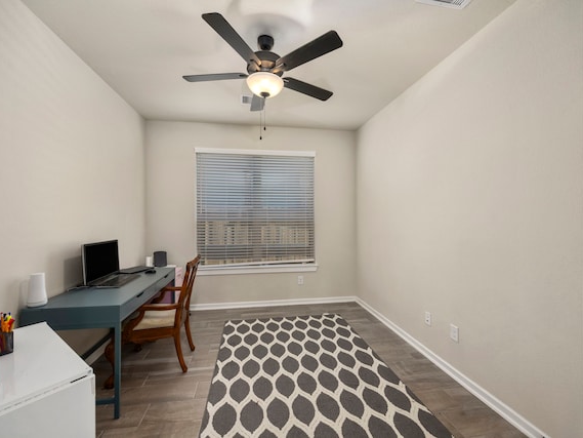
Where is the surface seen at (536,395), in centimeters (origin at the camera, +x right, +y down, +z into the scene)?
(144, 104, 150)

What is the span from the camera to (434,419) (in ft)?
5.40

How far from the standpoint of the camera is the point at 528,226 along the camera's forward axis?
153 centimetres

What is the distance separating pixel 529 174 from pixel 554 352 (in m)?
1.01

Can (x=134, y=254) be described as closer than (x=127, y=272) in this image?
No

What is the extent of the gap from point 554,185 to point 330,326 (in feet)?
7.81

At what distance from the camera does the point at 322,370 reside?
7.03 feet

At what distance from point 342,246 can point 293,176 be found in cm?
132

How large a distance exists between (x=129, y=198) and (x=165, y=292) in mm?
1200

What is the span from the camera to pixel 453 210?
210 centimetres

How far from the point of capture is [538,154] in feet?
4.84

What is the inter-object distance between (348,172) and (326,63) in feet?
6.42

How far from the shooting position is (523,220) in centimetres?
156

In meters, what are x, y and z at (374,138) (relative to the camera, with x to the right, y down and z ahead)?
(1.11, -1.07, 3.39)

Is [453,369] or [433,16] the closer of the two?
[433,16]

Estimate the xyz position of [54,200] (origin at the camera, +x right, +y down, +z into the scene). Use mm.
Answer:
(-1765, -138, 1869)

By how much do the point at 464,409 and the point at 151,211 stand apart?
384 centimetres

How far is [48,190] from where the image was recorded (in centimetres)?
181

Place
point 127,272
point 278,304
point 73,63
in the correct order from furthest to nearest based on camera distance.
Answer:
point 278,304, point 127,272, point 73,63

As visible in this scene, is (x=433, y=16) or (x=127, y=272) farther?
(x=127, y=272)

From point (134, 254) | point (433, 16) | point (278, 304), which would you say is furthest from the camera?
point (278, 304)

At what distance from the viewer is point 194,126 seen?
3.55 metres

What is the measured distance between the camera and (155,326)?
2129mm
